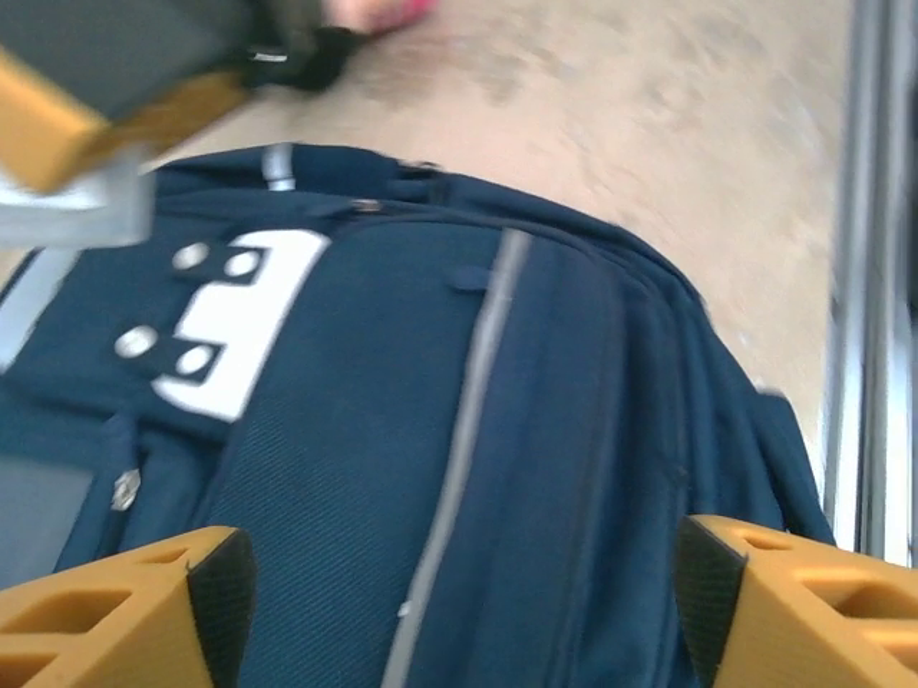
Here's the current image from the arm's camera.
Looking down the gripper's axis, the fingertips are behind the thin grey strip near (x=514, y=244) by 19 centimetres.
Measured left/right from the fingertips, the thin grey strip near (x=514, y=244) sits 2 centimetres right.
